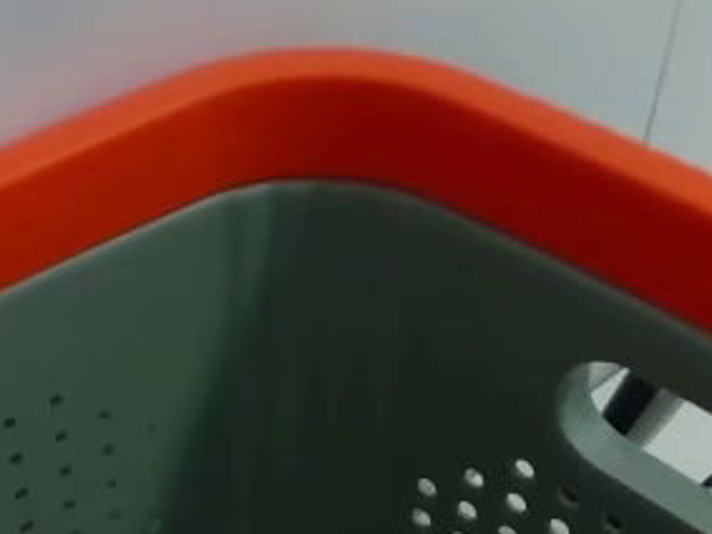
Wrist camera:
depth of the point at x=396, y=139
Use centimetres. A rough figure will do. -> 29
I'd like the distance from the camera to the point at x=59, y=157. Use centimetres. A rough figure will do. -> 26
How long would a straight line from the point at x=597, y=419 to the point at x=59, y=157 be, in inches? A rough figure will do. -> 5
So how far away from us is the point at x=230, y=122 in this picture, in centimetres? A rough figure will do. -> 28
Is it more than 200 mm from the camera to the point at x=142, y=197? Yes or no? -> Yes.
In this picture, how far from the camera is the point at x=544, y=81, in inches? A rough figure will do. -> 15
